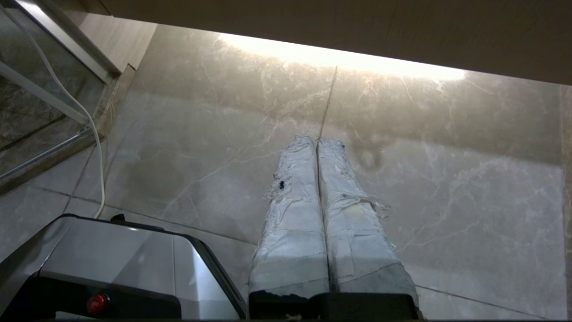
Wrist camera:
Prompt: which of the point at (57,277) and the point at (154,122) does the camera see from farther away
Response: the point at (154,122)

Prompt: Ranking the point at (210,45) and the point at (547,296) by distance from the camera, which comes out farther?
Response: the point at (210,45)

Prompt: The point at (265,127) is how far from the camera (centimeters)?
Response: around 76.3 cm

Prompt: Kindly provide the distance between the point at (547,296) and the point at (265,127). I need it in centimeters.
Response: around 70.0 cm

Prompt: Judging from the image, how far is the point at (123,209) from the point at (482,7) (centimeters)?
Response: around 82.4 cm

Prompt: Check: the point at (482,7) nearer than 110 cm to camera? Answer yes or no.
Response: yes

